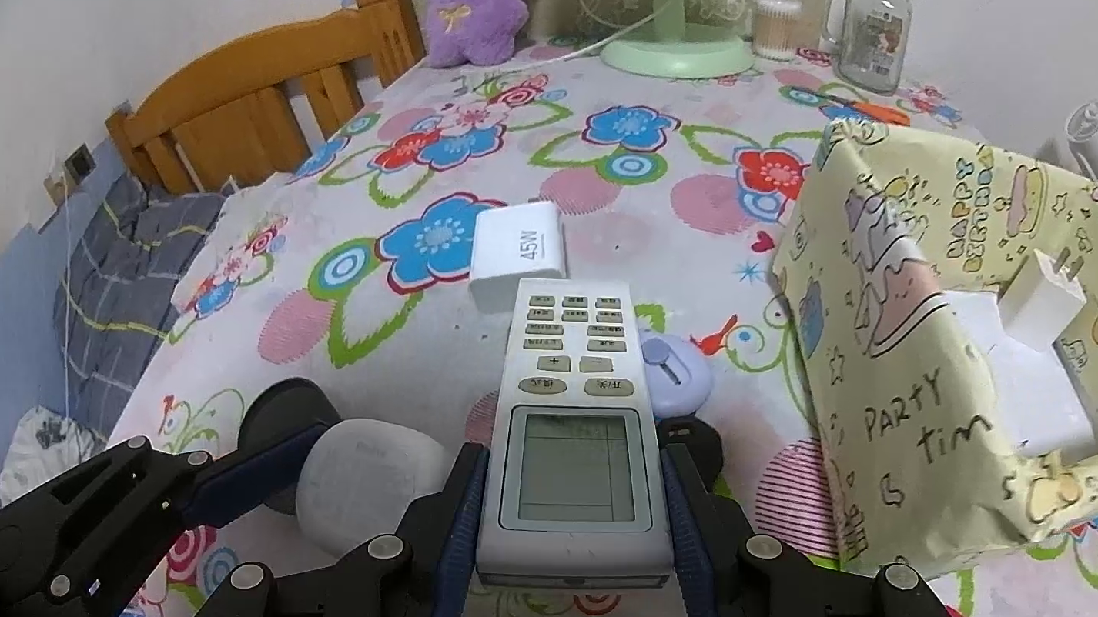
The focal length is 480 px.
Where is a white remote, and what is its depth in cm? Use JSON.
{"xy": [575, 509], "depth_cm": 10.3}
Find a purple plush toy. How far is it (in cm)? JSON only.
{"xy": [477, 13], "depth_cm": 44.8}
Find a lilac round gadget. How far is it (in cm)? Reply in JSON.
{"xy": [677, 370], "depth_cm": 19.4}
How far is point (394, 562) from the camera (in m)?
0.07
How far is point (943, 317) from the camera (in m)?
0.09
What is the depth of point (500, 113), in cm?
39.4
